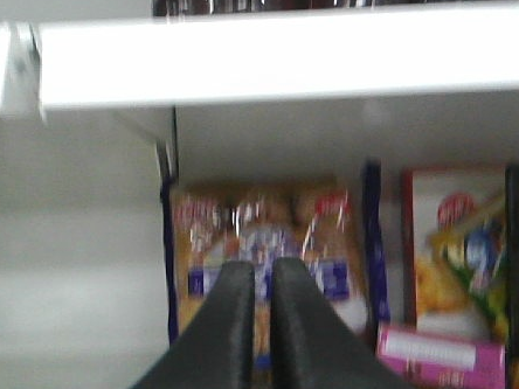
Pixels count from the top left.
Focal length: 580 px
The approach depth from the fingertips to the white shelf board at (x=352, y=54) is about 9.9 centimeters.
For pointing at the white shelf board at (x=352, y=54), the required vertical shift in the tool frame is up.
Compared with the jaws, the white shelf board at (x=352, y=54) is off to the right.
